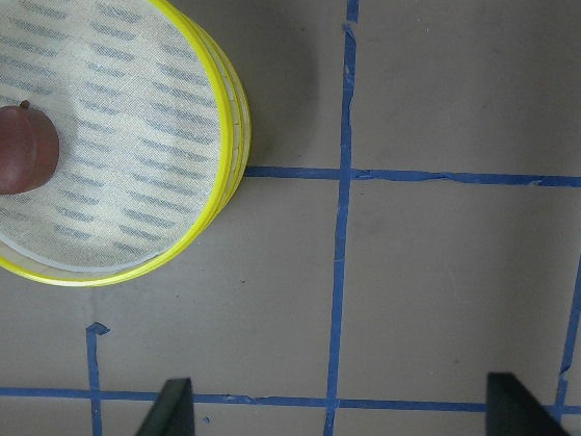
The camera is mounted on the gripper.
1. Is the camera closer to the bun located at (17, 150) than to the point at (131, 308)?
yep
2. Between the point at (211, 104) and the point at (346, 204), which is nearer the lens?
the point at (211, 104)
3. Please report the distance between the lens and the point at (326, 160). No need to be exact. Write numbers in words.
four hundred forty-six millimetres
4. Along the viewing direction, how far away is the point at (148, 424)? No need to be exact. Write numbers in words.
one hundred twenty millimetres
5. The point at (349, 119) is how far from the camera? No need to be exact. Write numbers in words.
four hundred thirty-seven millimetres
